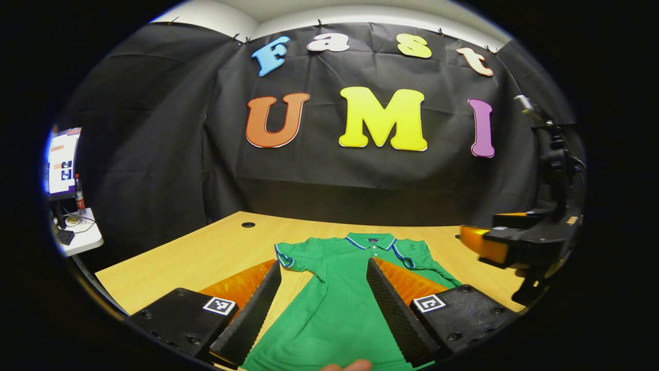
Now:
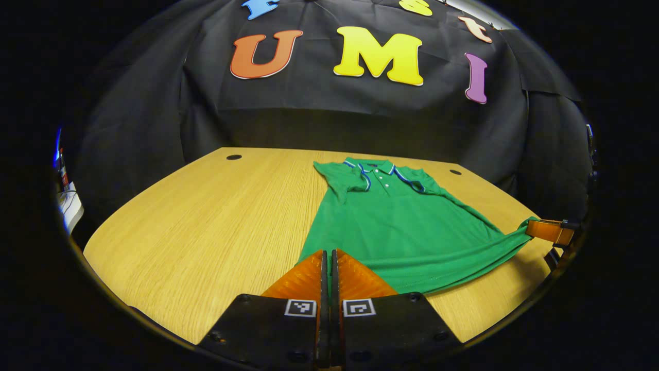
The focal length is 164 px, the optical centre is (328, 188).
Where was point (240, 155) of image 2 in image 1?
[253, 223]
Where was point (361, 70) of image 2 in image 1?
[365, 139]
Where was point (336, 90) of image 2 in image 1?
[342, 164]
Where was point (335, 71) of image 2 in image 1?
[341, 142]
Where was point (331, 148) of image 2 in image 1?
[339, 221]
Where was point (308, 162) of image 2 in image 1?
[313, 238]
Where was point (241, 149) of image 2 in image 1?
[256, 216]
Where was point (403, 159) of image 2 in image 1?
[409, 229]
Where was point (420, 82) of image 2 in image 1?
[424, 147]
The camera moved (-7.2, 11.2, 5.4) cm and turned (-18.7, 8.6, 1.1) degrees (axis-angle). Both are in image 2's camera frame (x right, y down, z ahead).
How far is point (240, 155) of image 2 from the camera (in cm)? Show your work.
In image 1: (253, 223)
Lens distortion: too large to triangulate
Depth ≈ 54.7 cm
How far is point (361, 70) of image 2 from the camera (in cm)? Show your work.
In image 1: (365, 139)
Lens distortion: too large to triangulate
Depth ≈ 47.6 cm
